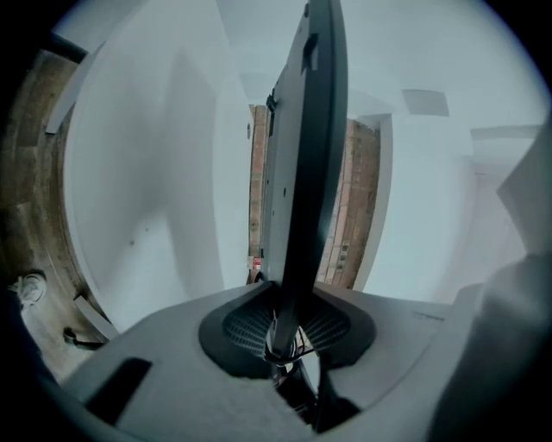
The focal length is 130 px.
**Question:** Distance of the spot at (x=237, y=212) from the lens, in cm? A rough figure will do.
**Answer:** 50 cm

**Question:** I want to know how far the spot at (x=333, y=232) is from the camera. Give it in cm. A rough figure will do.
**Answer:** 79 cm

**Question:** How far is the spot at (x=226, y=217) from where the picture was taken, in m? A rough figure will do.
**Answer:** 0.38 m

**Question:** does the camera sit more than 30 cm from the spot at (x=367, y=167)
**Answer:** yes

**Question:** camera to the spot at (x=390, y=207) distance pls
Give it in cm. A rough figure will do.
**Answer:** 59 cm

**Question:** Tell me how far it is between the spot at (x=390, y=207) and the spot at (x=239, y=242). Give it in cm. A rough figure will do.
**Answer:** 81 cm

